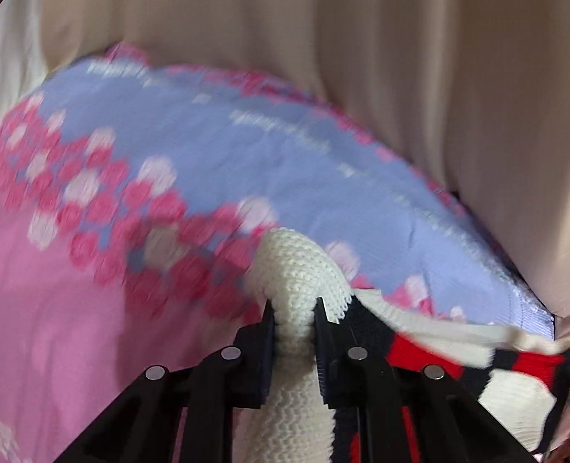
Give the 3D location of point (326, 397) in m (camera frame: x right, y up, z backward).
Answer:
(0.012, -0.052, -0.065)

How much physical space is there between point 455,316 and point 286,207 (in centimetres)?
26.5

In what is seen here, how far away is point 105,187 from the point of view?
19.4 centimetres

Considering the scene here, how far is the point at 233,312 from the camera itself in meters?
0.183

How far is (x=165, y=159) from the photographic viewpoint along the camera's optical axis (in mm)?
229

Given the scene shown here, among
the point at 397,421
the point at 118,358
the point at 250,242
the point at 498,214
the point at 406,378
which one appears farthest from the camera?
the point at 498,214

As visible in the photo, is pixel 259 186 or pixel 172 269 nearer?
pixel 172 269

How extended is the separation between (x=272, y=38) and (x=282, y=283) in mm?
351

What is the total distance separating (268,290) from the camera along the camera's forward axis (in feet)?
0.396

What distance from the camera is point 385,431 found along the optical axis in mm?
43

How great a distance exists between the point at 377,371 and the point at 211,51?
17.55 inches

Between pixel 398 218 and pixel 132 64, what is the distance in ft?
1.551

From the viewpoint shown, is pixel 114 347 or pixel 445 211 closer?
pixel 114 347

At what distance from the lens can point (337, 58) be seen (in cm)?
29.3

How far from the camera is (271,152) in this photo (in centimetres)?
27.7

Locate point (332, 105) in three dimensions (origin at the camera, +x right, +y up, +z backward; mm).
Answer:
(78, 213, -383)

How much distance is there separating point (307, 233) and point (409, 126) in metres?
0.244

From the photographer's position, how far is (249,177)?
252mm

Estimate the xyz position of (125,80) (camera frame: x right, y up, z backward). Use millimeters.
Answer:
(-232, 220, -260)

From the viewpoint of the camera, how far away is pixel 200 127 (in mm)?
261

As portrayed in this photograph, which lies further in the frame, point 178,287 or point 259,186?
point 259,186

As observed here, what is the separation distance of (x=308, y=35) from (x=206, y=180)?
255 millimetres

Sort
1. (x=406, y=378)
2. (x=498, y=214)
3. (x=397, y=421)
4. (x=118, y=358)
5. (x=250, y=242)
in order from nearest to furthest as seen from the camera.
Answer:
(x=397, y=421), (x=406, y=378), (x=118, y=358), (x=250, y=242), (x=498, y=214)
